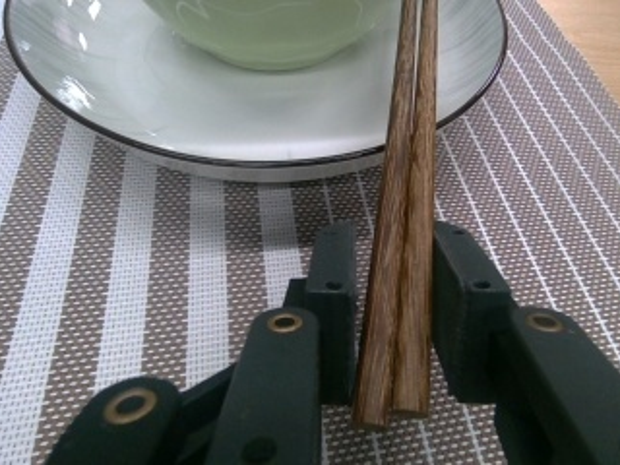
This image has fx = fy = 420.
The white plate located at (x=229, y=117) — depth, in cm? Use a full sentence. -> The camera is separated from the white plate located at (x=229, y=117) by 15.8 cm.
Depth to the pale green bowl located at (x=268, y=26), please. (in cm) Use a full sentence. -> The camera sees the pale green bowl located at (x=268, y=26) at a depth of 13.6 cm.
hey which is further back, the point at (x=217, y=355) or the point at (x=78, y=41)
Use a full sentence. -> Of the pair the point at (x=217, y=355) and the point at (x=78, y=41), the one farther out is the point at (x=78, y=41).
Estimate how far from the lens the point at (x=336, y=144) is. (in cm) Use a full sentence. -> The point at (x=336, y=144) appears at a camera distance of 15.0 cm.
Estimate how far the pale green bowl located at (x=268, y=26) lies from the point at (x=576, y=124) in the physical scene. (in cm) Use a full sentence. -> The point at (x=576, y=124) and the pale green bowl located at (x=268, y=26) sit about 13.4 cm from each other.
